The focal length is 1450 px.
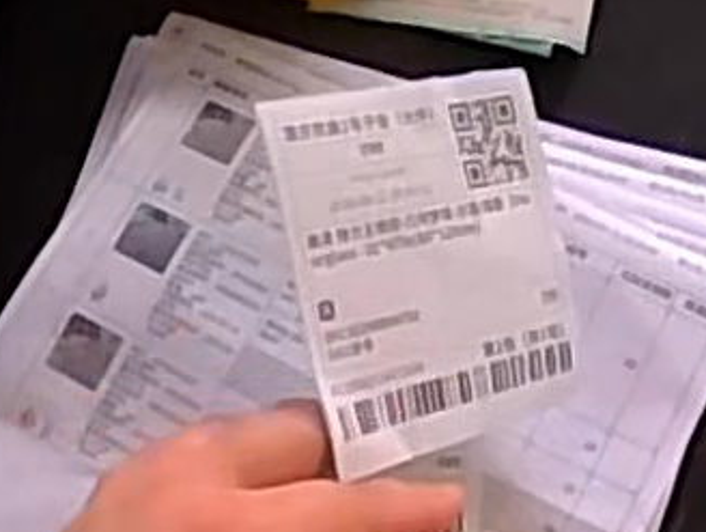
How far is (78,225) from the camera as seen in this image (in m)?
0.480

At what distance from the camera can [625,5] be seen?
512 millimetres

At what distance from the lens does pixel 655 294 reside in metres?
0.467

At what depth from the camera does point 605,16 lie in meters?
0.509

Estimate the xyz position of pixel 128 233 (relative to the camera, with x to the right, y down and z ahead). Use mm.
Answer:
(-75, -11, 478)

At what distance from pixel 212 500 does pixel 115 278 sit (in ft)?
0.472

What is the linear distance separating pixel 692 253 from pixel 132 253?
0.182 m

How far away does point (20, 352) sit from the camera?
47.1 cm

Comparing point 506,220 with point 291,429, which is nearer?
point 291,429

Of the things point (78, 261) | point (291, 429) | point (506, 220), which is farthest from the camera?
point (78, 261)

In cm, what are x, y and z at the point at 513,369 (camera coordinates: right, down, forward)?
(4.6, 2.9, 42.0)

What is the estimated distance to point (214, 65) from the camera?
50.2cm

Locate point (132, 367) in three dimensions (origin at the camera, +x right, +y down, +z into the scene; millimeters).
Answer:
(-71, 33, 468)

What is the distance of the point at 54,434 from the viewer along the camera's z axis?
0.467 meters

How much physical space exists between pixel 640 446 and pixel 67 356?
0.599 feet

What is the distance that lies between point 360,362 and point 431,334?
2.6 centimetres

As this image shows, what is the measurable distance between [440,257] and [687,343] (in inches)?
3.92

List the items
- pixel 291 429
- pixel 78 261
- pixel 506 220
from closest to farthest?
1. pixel 291 429
2. pixel 506 220
3. pixel 78 261

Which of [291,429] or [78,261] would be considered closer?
[291,429]

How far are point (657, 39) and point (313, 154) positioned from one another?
177 millimetres

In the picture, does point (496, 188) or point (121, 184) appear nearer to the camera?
point (496, 188)

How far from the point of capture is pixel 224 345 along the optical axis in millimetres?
468

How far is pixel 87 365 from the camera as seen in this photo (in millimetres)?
469
